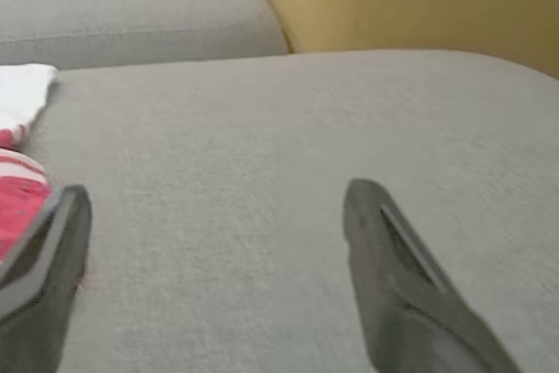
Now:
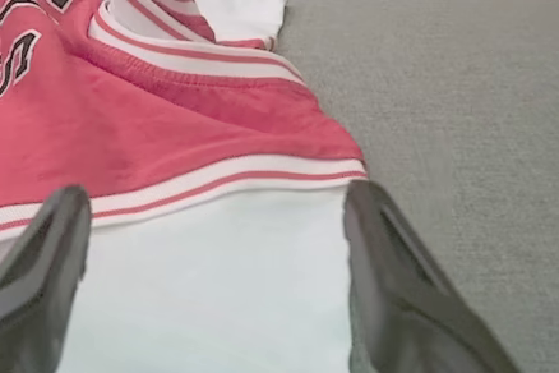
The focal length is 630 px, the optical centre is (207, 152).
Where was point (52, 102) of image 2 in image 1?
out of view
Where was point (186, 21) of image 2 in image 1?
out of view
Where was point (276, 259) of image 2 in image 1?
out of view
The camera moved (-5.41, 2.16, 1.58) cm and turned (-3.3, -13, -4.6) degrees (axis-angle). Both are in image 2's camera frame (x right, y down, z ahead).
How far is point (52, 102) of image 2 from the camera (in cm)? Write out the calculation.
Match in image 1: out of view, so can't triangulate
Depth by eye ≈ 26.2 cm
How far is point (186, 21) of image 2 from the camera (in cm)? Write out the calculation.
Match in image 1: out of view, so can't triangulate
Depth by eye ≈ 31.5 cm
